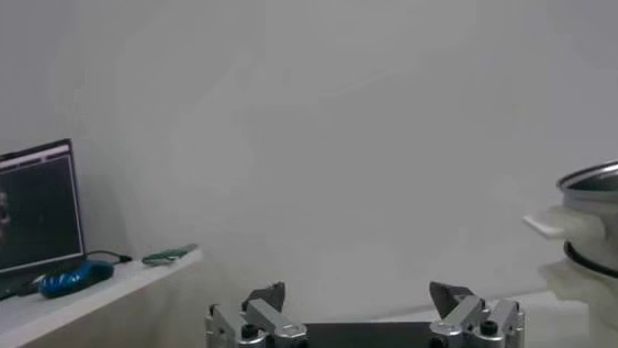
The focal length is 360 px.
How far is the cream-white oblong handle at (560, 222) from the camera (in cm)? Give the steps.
Actual span ≈ 7.5 cm
Edge pixels: (523, 220), (603, 226)
Apparent span = √((603 - 523)² + (226 - 220)²) = 80 px
Distance = focal length × actual span / apparent span = 360 × 7.5 / 80 = 33.8 cm
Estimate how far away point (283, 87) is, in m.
0.679
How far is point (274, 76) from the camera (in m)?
0.680
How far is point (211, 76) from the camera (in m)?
0.705
